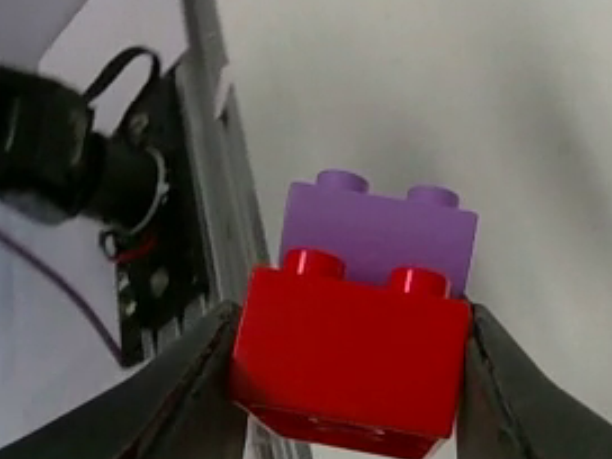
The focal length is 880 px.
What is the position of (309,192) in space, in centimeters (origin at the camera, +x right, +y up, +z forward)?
(0.1, 0.6, 14.8)

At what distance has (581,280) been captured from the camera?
381mm

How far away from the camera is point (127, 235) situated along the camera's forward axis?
650mm

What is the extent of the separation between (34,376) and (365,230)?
65.7 cm

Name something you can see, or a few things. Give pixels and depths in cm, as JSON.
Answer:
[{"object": "red brick", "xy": [352, 352], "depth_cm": 12.4}, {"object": "purple brick", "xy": [376, 226], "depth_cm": 14.5}]

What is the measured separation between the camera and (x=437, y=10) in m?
0.502

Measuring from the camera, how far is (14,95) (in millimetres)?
569

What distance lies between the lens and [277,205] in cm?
56.6

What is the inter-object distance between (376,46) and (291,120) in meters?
0.081

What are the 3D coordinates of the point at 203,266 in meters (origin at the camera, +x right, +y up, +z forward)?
(-0.067, -0.025, 0.596)

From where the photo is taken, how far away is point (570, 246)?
39.0 centimetres

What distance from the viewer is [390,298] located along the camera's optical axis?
0.127 m

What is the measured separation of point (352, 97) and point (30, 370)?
39.2 centimetres

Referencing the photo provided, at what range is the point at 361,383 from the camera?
0.402 feet

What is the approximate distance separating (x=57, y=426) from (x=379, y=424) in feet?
0.147

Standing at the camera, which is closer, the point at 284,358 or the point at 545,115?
the point at 284,358

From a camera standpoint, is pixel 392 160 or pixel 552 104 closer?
pixel 552 104

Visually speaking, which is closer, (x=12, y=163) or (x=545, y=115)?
(x=545, y=115)
